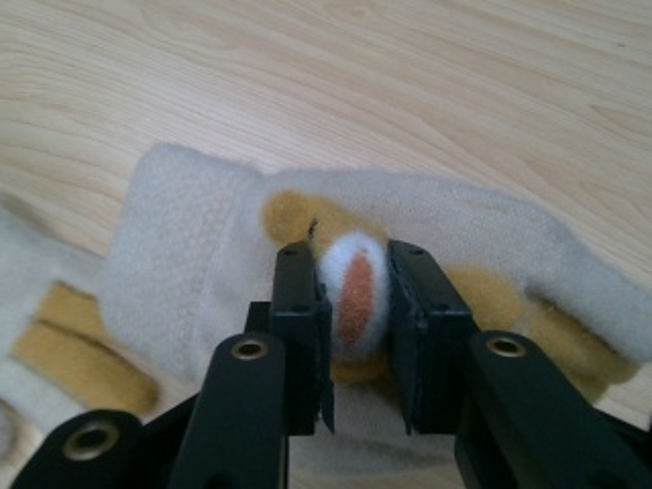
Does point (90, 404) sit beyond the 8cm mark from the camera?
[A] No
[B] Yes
B
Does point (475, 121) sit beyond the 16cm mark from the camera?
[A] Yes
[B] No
A
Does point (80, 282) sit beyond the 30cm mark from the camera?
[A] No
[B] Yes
A
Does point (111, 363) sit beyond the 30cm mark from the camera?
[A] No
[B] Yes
A
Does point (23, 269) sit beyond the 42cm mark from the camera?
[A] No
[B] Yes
A
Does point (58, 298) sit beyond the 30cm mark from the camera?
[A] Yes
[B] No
B
